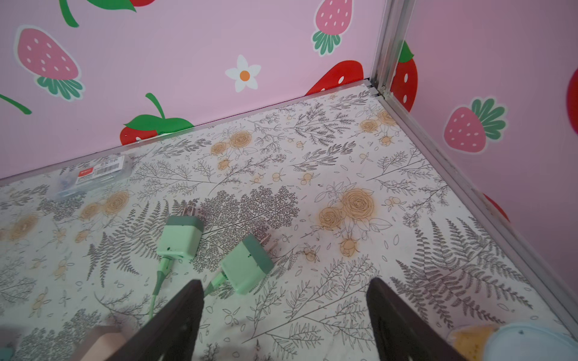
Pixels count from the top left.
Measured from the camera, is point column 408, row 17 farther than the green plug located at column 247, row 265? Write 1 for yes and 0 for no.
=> 1
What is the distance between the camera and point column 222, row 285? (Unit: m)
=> About 0.234 m.
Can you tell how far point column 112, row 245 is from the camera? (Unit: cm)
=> Roughly 27.9 cm.
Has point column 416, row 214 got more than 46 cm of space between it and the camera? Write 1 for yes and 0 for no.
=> 0
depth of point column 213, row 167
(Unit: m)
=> Close to 0.334 m.
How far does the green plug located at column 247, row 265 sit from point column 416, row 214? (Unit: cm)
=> Roughly 21.0 cm in a straight line.
